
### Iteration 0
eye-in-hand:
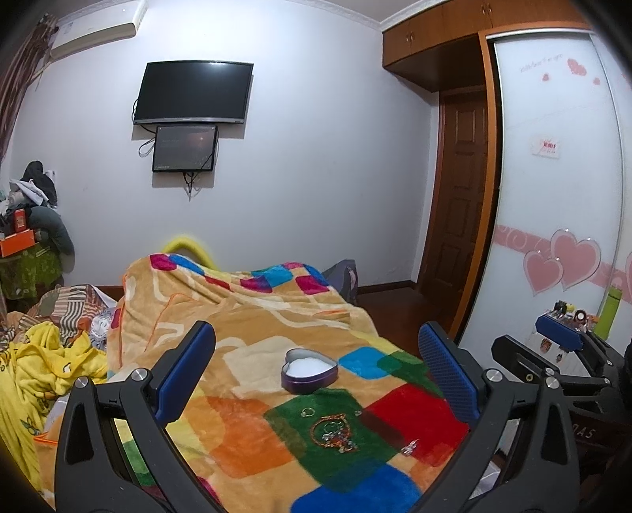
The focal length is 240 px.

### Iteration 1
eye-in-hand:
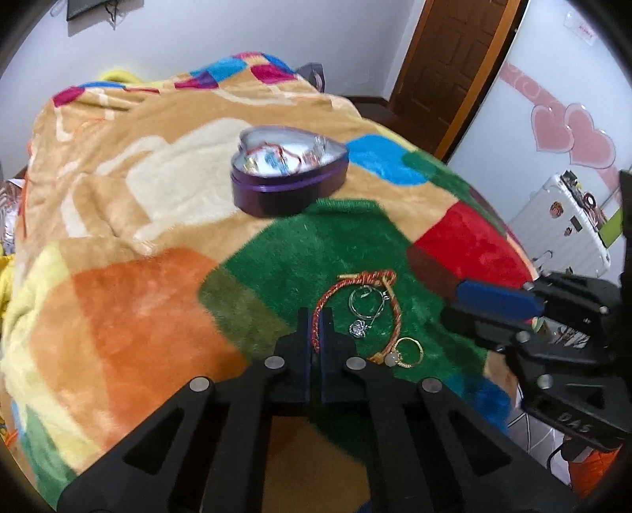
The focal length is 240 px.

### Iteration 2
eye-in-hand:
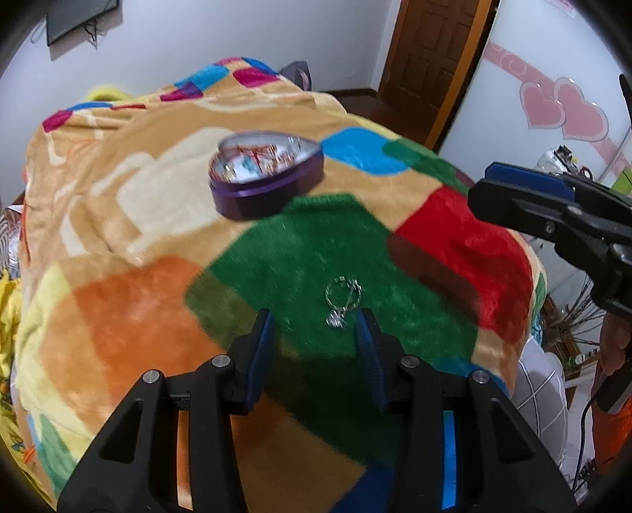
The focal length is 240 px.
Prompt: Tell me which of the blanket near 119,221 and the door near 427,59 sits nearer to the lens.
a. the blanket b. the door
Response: a.

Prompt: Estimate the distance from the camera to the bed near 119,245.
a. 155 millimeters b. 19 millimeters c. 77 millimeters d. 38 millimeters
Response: a.

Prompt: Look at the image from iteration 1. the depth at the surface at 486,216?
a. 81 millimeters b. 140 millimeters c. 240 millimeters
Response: c.

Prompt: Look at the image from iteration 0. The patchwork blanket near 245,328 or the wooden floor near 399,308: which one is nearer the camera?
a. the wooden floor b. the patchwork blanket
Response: b.

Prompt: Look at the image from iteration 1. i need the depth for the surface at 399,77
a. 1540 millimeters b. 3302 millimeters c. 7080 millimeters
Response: a.

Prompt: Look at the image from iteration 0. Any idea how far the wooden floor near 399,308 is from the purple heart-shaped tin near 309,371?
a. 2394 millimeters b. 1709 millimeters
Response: b.

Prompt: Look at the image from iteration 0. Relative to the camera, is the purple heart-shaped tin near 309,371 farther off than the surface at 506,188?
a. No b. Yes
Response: a.

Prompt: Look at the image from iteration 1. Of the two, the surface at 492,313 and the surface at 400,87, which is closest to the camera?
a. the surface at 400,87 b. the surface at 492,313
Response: b.

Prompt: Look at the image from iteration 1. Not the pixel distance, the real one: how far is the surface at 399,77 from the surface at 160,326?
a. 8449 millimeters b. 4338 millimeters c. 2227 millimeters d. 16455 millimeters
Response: c.

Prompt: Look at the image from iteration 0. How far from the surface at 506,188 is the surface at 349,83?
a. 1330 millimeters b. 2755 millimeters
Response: a.

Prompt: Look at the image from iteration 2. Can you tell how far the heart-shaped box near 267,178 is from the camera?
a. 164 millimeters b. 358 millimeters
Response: a.

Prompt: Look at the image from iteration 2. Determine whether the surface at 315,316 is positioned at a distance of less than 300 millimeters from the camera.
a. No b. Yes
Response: b.

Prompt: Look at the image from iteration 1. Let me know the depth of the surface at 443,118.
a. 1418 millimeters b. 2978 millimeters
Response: a.

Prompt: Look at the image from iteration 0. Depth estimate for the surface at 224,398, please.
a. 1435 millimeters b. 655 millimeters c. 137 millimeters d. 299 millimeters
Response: d.

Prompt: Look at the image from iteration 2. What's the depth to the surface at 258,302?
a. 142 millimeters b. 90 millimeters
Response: a.

